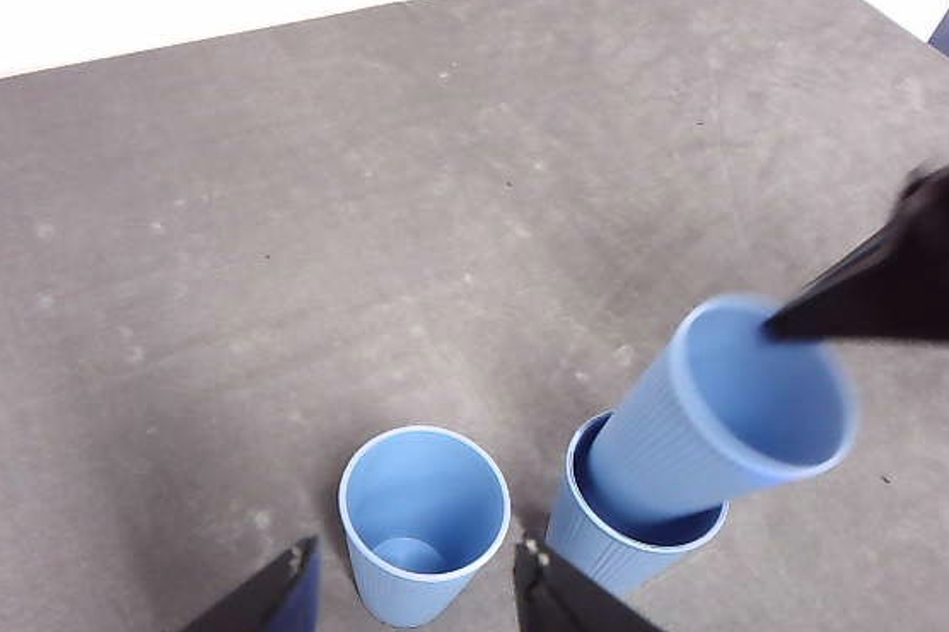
Prompt: In order to align with the blue cup located at [734, 412], should the arm translate left or right?
Response: Right

Prompt: please estimate depth for the blue cup located at [734, 412]
Response: 380 mm

